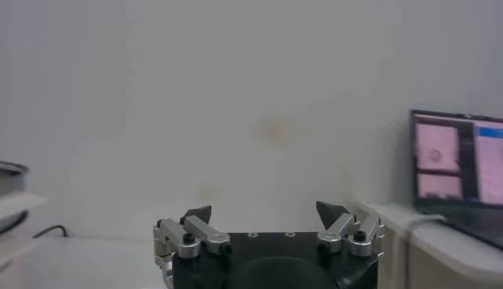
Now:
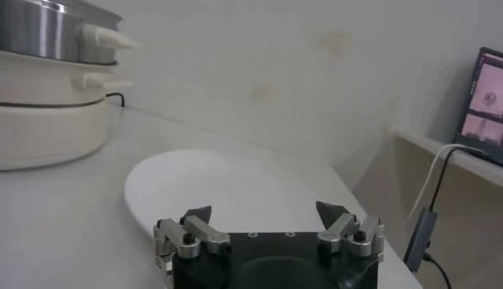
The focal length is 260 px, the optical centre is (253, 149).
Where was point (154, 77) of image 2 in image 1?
[96, 199]
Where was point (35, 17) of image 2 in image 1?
out of view
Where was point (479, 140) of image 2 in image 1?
[441, 198]
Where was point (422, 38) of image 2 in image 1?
[354, 110]
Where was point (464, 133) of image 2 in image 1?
[422, 195]
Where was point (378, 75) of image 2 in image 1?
[323, 153]
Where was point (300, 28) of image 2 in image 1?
[236, 125]
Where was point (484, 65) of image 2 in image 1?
[418, 125]
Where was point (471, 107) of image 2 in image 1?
[419, 166]
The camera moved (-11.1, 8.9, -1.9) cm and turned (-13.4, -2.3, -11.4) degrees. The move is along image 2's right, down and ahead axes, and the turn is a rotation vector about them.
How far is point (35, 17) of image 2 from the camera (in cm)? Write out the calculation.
Same point in image 1: out of view, so can't triangulate
Estimated depth: about 28.1 cm
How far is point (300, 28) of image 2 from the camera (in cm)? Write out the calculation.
Same point in image 1: (236, 125)
Lens distortion: small
Corrected for the turn = (236, 125) rotated by (13.4, 2.3, 11.4) degrees = (257, 60)
Shift in x = 257 - 300 = -43 px
Pixels from centre = 257 - 253 = 4 px
Depth = (focal length * move right - pixels from centre * move ahead) / shift = (260 * (-11.1) - 4 * (-1.9)) / (-43) = (-2886 - (-7.6)) / (-43) = -2878.4 / (-43) = 66.9 cm
